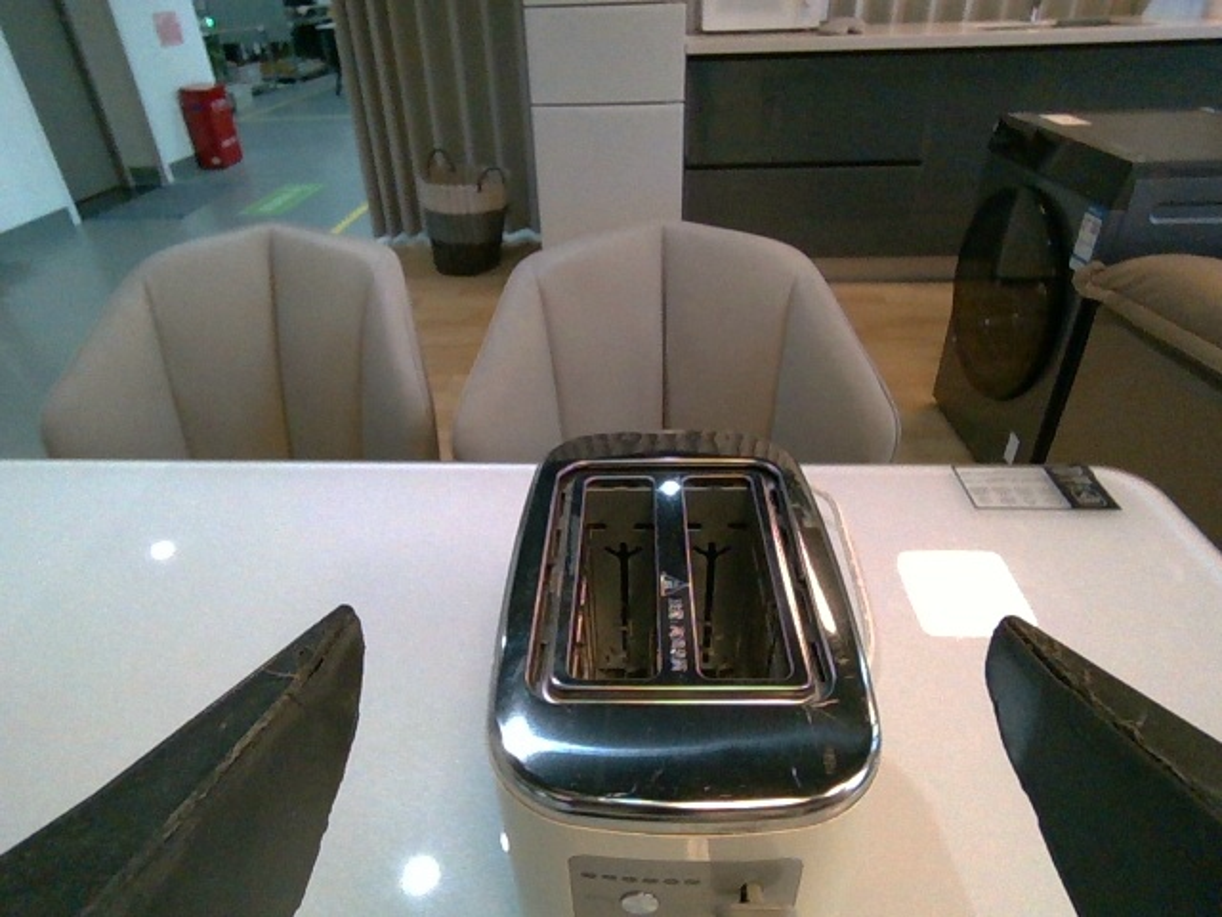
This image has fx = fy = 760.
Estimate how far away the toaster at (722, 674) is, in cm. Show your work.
Real size ≈ 15.0 cm
Edges: (493, 674), (867, 674)
Apparent size = 867 - 493 = 374 px
Depth = focal length * real size / apparent size = 760 * 15.0 / 374 = 30.5 cm
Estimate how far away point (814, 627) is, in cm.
32.4
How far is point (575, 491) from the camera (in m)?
0.42
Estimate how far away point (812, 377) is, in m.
0.87
